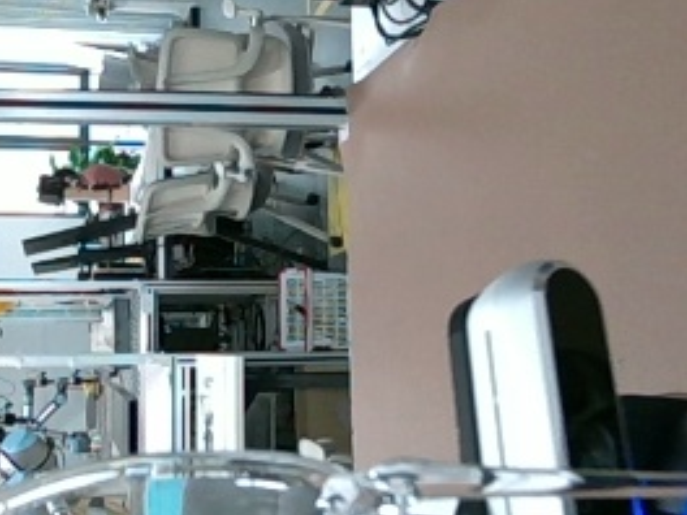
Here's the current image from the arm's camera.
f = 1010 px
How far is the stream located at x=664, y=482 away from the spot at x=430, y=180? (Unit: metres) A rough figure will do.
Best guess: 0.92 metres.
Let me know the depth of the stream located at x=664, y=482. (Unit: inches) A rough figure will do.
About 8 inches.
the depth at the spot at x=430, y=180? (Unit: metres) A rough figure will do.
That's 1.11 metres.
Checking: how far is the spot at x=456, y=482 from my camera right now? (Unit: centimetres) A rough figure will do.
The camera is 21 centimetres from the spot at x=456, y=482.
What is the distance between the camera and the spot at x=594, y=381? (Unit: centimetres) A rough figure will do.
About 22 centimetres from the camera.
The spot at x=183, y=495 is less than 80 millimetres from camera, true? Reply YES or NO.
NO
